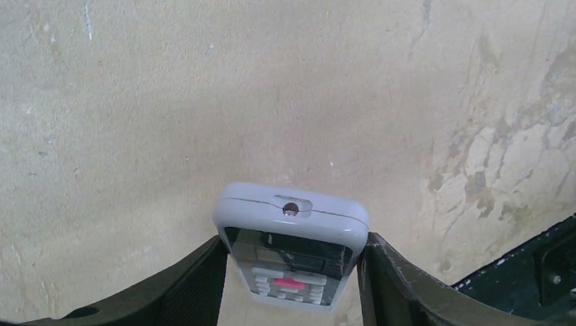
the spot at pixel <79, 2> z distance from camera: 0.178 meters
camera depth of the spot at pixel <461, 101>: 0.270 meters
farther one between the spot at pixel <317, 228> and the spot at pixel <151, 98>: The spot at pixel <151, 98>
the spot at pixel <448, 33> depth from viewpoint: 0.254 meters
